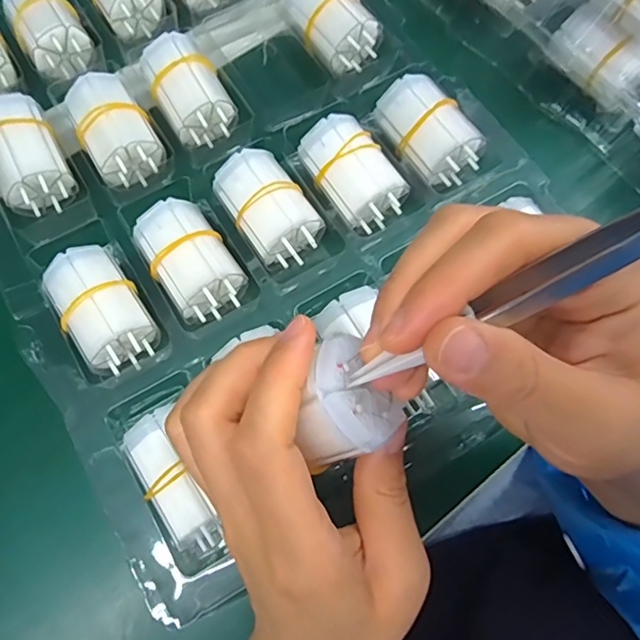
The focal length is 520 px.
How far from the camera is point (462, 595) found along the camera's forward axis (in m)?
0.33

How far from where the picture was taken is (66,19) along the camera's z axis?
310mm

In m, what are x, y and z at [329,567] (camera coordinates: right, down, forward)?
(0.002, 0.074, 0.156)

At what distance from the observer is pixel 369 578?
0.582ft

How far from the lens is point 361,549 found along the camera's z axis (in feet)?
0.60

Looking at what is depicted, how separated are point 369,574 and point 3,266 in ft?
0.74

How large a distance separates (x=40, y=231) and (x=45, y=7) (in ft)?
0.47

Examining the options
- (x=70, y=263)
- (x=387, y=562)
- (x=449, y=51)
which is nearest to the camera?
(x=387, y=562)

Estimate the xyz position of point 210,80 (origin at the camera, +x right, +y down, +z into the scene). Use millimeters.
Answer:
(-64, -137, 300)

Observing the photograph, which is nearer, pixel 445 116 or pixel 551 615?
pixel 551 615

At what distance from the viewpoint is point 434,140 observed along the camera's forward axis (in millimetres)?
299

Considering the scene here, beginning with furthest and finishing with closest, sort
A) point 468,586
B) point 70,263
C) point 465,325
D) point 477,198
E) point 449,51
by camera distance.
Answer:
point 449,51 > point 468,586 > point 477,198 > point 70,263 > point 465,325

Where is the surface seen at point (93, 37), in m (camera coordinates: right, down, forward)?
(-0.144, -0.178, 0.322)

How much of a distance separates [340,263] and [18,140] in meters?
0.19

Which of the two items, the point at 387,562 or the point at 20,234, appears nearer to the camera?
the point at 387,562

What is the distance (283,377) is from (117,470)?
0.391 ft

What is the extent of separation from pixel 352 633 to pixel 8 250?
238 millimetres

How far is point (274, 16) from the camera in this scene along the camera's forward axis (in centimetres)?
35.0

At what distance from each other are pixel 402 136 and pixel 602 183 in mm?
139

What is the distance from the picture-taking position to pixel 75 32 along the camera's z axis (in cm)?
31.1

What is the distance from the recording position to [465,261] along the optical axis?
14.5 centimetres

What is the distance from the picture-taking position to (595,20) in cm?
32.5

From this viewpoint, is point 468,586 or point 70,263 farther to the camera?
point 468,586
